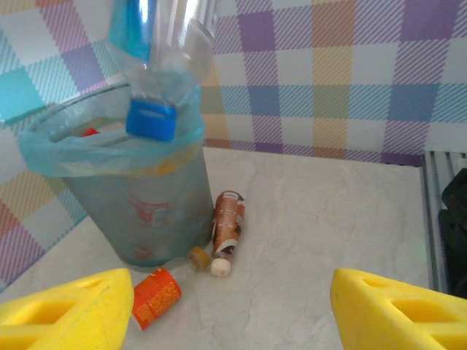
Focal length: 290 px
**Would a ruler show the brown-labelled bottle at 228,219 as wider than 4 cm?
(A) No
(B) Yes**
B

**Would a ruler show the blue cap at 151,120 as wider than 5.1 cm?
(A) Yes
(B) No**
B

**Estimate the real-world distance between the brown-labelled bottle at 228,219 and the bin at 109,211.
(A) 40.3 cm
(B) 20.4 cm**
B

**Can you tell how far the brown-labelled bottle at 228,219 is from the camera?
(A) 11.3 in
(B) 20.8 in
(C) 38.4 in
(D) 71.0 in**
B

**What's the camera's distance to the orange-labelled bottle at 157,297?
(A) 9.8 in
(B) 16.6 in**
B

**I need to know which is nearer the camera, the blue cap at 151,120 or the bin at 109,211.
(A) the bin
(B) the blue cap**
B

